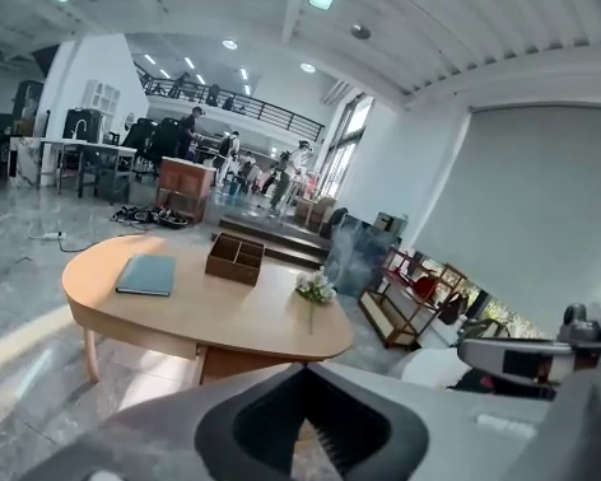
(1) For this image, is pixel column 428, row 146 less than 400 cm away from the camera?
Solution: Yes.
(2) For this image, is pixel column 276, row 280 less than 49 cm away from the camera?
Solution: No.
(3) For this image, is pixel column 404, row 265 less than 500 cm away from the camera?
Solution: Yes.
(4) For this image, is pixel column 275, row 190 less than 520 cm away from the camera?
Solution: Yes.
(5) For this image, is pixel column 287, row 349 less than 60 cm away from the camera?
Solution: Yes.
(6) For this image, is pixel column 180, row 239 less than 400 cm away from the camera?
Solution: Yes.
